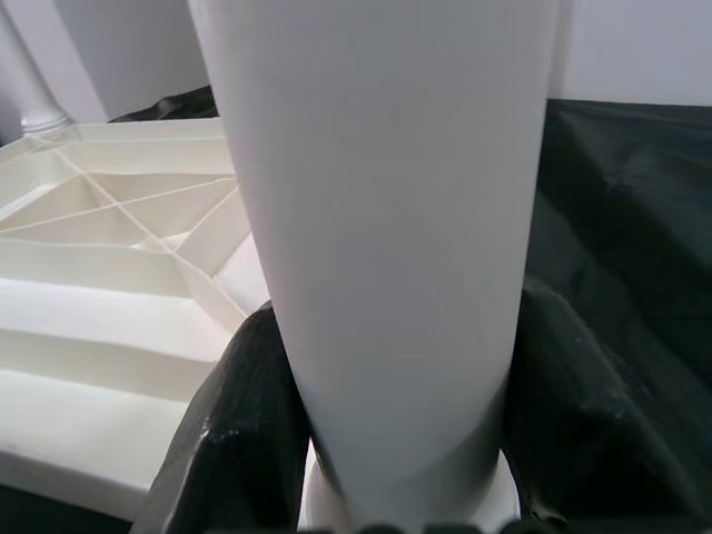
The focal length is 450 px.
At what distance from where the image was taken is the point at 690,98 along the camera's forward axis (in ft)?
1.35

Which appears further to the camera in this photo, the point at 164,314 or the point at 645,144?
the point at 645,144

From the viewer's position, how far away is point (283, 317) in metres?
0.06

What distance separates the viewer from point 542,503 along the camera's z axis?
63 millimetres

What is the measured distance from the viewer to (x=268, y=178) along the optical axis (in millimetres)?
54

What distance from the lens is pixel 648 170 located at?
0.35m

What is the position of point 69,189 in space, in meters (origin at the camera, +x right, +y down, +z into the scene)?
(-0.218, -0.055, 0.343)

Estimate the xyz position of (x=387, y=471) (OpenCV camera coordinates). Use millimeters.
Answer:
(5, 31, 67)

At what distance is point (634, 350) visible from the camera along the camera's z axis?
0.21m

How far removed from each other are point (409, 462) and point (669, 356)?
0.638ft

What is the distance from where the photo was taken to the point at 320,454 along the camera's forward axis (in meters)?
0.07

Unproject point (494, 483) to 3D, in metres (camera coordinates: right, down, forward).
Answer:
(0.024, 0.038, 0.078)

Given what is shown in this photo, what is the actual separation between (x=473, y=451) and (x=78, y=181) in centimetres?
38.1

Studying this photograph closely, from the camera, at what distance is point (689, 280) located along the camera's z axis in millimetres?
240

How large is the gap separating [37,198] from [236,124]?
1.198 ft

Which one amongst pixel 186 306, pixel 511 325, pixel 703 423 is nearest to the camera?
pixel 511 325

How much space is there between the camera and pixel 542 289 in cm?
7.3

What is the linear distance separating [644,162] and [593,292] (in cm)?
18.5

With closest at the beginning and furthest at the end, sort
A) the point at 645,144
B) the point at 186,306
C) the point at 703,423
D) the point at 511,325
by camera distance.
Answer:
the point at 511,325 → the point at 703,423 → the point at 186,306 → the point at 645,144

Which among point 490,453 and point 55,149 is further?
point 55,149

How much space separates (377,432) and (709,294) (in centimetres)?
24.5

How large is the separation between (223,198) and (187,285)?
9.4cm

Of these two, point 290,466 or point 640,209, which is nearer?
point 290,466
